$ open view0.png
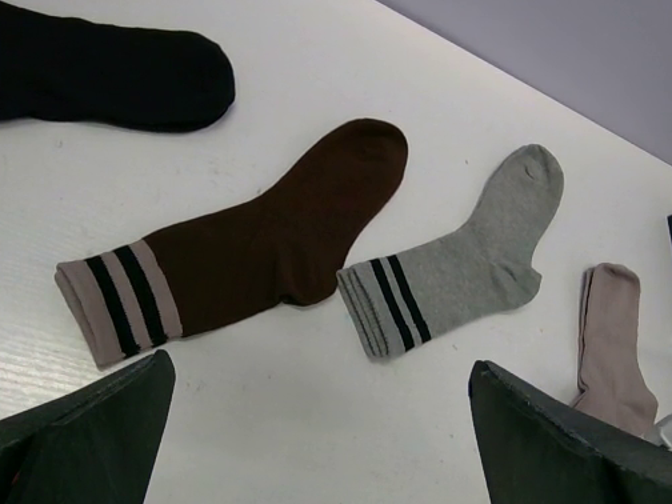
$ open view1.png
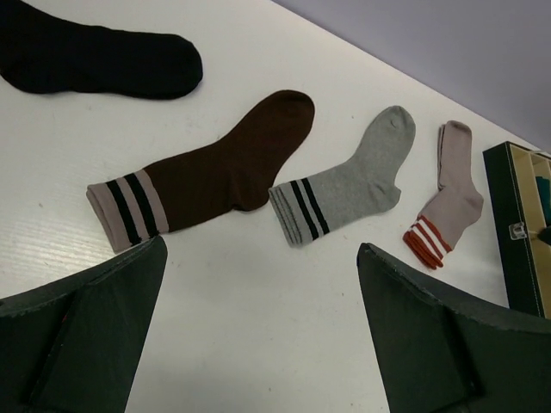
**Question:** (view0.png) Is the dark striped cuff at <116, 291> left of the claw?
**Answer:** yes

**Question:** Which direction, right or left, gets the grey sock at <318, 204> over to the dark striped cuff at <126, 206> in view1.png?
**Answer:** left

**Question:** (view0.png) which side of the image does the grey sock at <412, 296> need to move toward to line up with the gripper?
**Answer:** left

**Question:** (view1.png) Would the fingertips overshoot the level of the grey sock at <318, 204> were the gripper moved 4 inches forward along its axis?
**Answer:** no

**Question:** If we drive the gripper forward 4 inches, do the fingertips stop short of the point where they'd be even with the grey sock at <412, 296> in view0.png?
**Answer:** yes

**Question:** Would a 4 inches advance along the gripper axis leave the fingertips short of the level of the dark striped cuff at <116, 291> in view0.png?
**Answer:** yes

